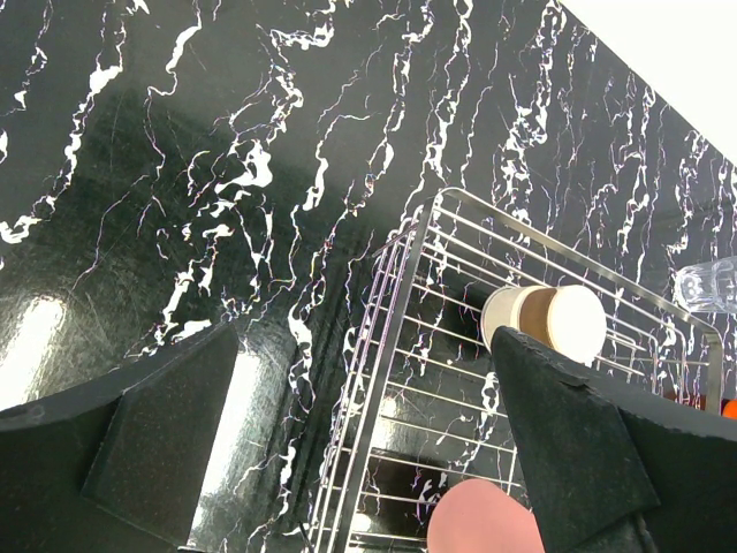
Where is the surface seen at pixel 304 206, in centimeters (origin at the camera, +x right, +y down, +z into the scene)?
(-5.7, -6.4, 38.9)

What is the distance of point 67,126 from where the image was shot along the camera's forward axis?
311 mm

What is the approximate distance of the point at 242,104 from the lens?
37.2 cm

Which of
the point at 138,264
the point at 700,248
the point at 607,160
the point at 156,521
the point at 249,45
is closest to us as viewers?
the point at 156,521

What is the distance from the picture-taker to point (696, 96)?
2.325 feet

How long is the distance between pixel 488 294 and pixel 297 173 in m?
0.235

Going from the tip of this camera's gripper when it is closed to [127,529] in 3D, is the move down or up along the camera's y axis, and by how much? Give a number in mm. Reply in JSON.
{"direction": "down", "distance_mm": 28}

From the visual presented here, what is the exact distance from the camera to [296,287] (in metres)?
0.379

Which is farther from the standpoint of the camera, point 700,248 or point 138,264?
point 700,248

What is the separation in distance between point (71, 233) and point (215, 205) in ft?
0.328

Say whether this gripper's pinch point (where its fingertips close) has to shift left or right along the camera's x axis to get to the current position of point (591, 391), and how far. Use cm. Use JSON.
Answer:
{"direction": "right", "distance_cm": 4.7}

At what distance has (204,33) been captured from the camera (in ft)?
1.192

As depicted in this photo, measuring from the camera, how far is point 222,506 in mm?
334

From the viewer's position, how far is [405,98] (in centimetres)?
45.3

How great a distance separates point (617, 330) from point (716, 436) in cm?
58.6

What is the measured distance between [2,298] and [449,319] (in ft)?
1.173

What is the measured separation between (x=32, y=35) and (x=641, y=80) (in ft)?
2.446

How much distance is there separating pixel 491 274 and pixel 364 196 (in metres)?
0.166

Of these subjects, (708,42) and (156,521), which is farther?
(708,42)

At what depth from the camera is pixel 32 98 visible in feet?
0.995

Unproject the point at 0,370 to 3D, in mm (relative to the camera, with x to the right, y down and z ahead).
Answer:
(-234, 57, 281)

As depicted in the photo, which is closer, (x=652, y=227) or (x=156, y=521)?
(x=156, y=521)

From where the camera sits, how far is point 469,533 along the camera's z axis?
1.096ft

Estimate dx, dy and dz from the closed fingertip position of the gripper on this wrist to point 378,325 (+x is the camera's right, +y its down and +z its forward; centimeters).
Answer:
(0.9, 2.2, 26.3)

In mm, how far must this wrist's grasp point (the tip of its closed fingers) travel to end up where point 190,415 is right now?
59

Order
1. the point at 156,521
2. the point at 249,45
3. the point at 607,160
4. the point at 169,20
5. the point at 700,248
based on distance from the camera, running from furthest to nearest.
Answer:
the point at 700,248 > the point at 607,160 > the point at 249,45 > the point at 169,20 > the point at 156,521

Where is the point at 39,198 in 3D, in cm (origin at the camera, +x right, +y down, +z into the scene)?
(-22.3, -5.5, 29.9)
